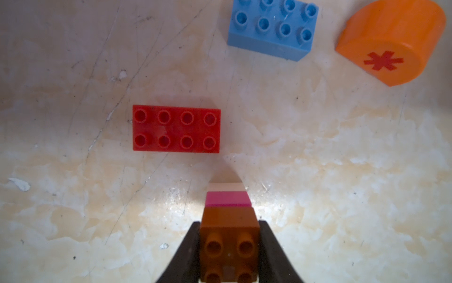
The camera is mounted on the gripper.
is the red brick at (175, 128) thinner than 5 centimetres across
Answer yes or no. yes
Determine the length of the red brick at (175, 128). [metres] 0.063
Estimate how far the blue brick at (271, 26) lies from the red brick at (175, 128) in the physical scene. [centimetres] 10.0
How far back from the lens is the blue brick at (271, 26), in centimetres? 11.8
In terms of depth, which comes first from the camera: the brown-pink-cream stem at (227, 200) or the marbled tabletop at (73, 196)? brown-pink-cream stem
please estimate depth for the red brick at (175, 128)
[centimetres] 11.6
